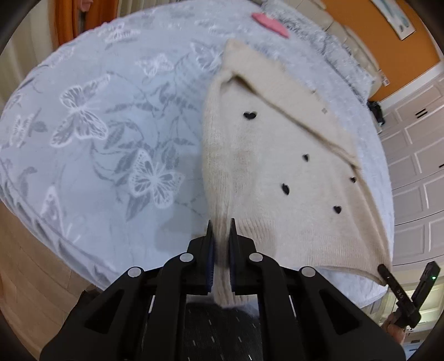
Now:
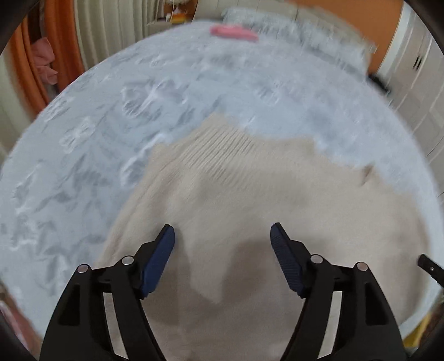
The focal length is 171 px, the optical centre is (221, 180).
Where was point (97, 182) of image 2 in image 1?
[185, 106]
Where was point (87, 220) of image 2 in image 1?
[176, 127]
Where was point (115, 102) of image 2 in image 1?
[188, 53]
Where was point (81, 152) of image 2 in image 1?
[165, 80]
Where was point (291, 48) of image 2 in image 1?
[313, 54]
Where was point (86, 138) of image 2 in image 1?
[167, 71]
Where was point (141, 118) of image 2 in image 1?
[212, 74]
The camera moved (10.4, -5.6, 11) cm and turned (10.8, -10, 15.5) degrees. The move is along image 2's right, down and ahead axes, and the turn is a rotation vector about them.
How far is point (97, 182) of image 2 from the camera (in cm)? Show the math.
In image 1: (185, 106)
Lens distortion: too large to triangulate
Depth ≈ 15.4 cm
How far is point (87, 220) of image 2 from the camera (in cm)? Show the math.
In image 1: (176, 127)
Lens distortion: too large to triangulate
Depth ≈ 13.2 cm
